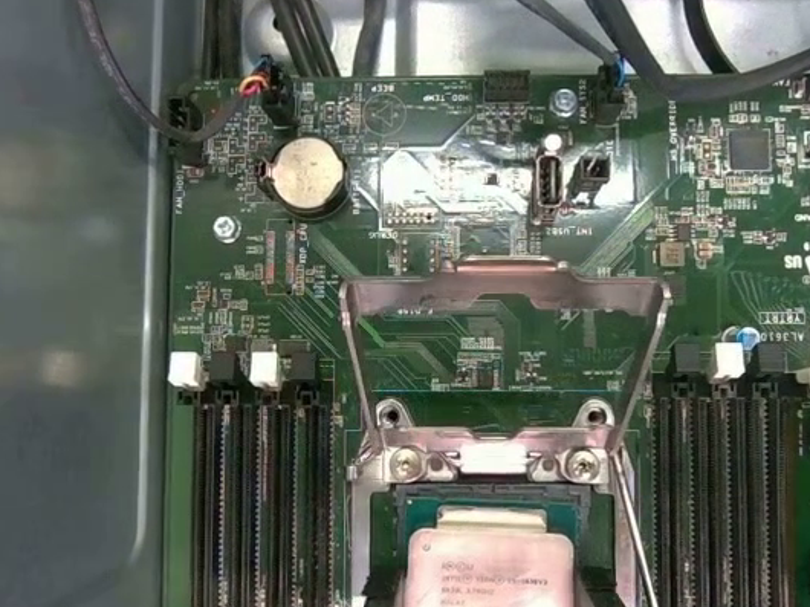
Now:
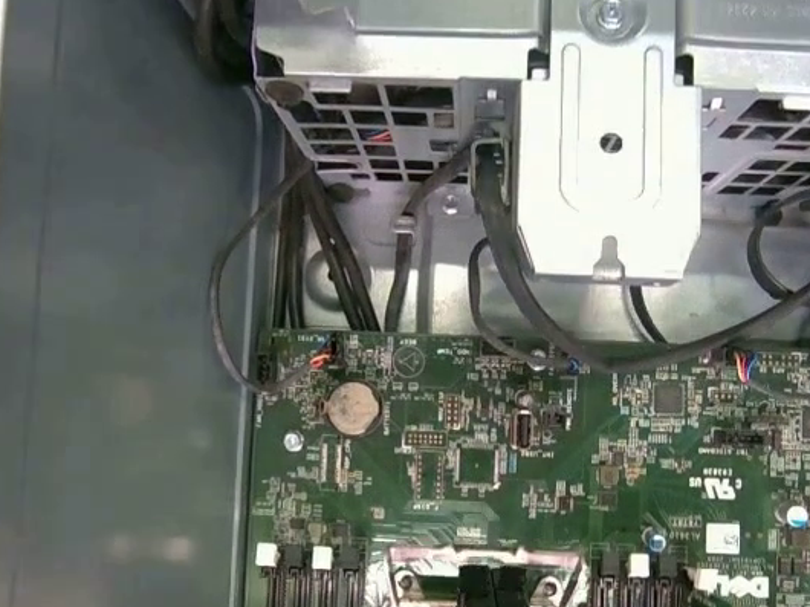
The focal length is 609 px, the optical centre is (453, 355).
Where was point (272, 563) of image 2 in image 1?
[194, 383]
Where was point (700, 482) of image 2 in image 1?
[800, 261]
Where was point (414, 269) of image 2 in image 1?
[391, 13]
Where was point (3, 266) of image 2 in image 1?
out of view
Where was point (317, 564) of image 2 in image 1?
[257, 381]
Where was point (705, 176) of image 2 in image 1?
out of view
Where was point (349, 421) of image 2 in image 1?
[302, 189]
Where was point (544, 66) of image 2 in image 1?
out of view
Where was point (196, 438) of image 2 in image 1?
[55, 156]
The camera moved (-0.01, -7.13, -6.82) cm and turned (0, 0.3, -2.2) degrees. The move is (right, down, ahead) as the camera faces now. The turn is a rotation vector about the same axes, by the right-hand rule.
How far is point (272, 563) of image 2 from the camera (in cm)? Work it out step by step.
Match in image 1: (194, 383)
Lens distortion: small
Corrected for the turn = (194, 383) rotated by (0, -0.3, 2.2) degrees = (189, 373)
Parallax in y = 373 - 563 = -190 px
Pixels from centre = 373 - 355 = 18 px
Depth = (focal length * move down - pixels from centre * move ahead) / parallax = (609 * (-7.13) - 18 * (-6.82)) / (-190) = (-4342.17 - (-122.76)) / (-190) = -4219.41 / (-190) = 22.2 cm
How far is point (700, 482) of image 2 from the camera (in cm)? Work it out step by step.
Match in image 1: (800, 261)
Lens distortion: small
Corrected for the turn = (800, 261) rotated by (0, -0.3, 2.2) degrees = (799, 275)
Parallax in y = 275 - 482 = -207 px
Pixels from centre = 275 - 355 = -80 px
Depth = (focal length * move down - pixels from centre * move ahead) / parallax = (609 * (-7.13) - (-80) * (-6.82)) / (-207) = (-4342.17 - 545.6) / (-207) = -4887.77 / (-207) = 23.6 cm
